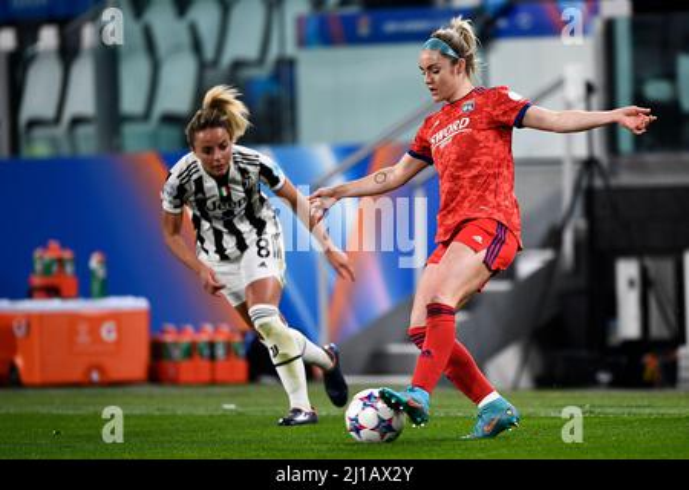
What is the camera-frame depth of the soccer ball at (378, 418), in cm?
947.7
